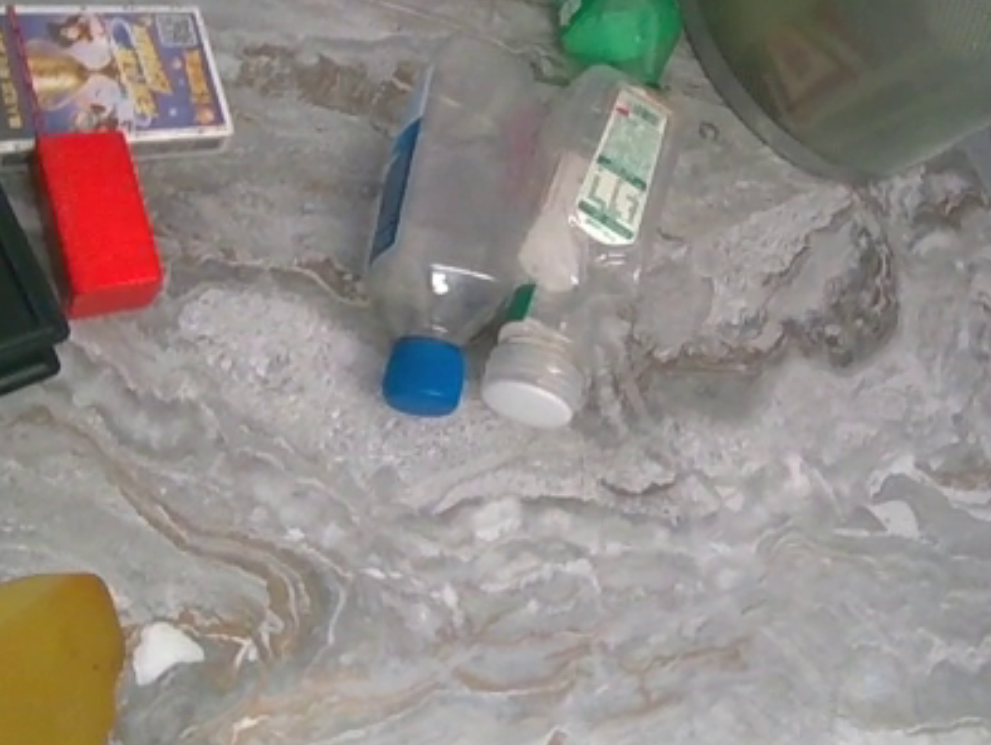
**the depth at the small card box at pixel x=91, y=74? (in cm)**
About 37.1 cm.

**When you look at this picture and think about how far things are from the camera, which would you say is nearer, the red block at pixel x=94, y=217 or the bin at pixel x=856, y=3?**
The red block.

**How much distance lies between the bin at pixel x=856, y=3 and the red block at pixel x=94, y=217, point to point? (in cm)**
About 36.0 cm.

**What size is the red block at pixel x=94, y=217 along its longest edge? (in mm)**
About 65 mm.

